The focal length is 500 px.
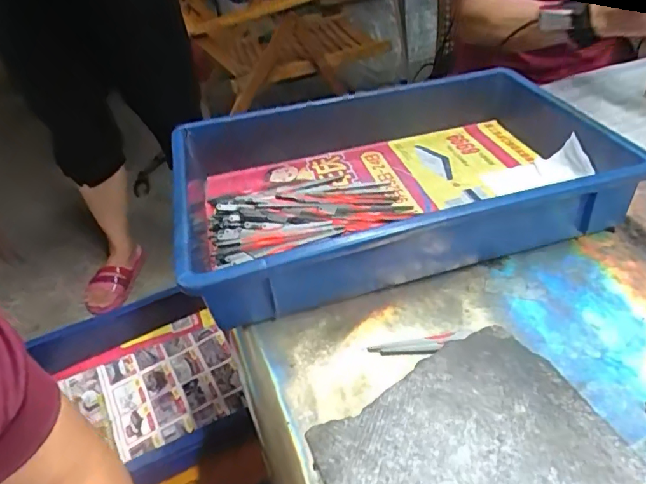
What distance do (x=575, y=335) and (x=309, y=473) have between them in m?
0.228

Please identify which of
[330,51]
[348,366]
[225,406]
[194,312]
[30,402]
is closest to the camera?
[30,402]

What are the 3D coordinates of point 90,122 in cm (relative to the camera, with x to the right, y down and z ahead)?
(-56.2, -29.2, 126.9)

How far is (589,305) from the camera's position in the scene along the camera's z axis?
40.0 cm

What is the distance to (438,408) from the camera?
283mm

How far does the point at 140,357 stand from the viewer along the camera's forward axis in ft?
2.668

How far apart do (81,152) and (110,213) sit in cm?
16.4

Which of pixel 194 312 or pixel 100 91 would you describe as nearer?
pixel 194 312

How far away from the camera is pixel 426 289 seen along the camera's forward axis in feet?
1.439

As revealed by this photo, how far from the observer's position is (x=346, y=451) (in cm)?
27.4

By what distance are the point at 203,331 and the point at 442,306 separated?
0.504 m

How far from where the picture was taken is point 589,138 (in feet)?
1.603

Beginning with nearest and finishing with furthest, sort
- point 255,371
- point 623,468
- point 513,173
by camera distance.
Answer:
point 623,468, point 255,371, point 513,173

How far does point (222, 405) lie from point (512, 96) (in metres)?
0.585

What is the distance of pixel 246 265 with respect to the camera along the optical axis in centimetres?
38.2

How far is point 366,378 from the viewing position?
1.228 feet

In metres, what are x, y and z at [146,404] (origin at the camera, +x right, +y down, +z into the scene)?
(-0.252, 0.234, 0.742)

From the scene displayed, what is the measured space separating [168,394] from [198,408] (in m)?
0.055

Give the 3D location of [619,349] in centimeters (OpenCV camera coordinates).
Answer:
(22.6, 8.2, 36.3)

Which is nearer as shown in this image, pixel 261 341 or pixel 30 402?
pixel 30 402

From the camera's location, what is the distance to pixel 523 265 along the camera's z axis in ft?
1.477

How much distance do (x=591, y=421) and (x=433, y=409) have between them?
86 mm

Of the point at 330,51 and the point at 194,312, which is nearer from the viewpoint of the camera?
the point at 194,312
